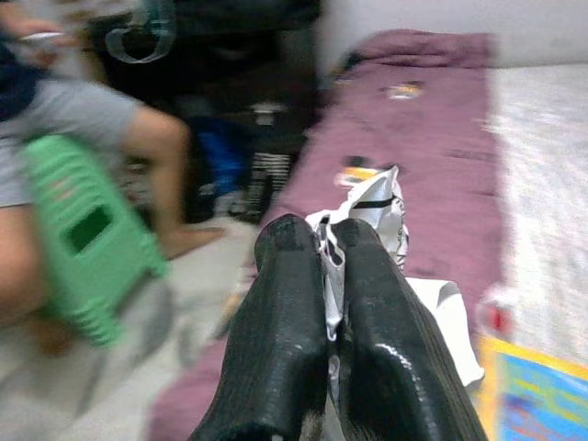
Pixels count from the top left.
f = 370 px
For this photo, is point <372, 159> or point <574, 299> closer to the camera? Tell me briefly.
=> Point <574, 299>, I think.
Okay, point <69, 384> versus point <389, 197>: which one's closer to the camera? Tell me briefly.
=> That's point <389, 197>.
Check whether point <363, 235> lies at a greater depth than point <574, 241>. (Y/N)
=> N
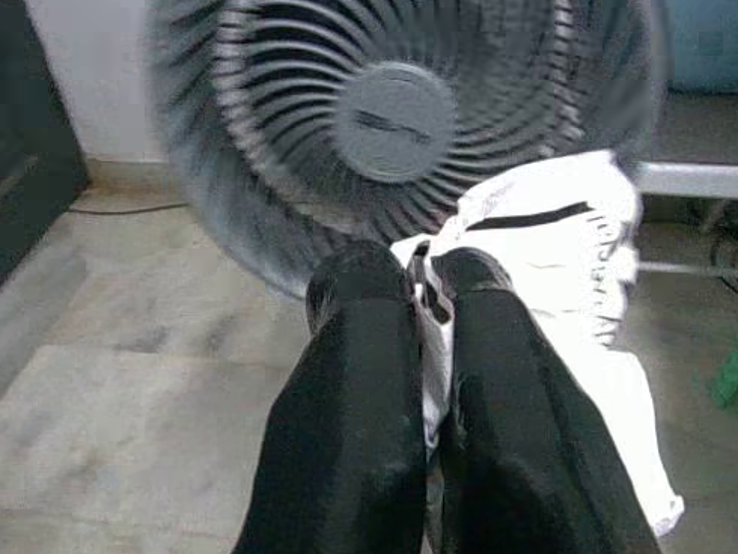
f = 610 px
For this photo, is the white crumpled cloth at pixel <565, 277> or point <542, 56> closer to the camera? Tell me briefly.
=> The white crumpled cloth at pixel <565, 277>, I think.
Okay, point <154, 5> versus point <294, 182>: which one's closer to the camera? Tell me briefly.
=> That's point <154, 5>.
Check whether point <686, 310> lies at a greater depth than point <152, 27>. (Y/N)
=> Y
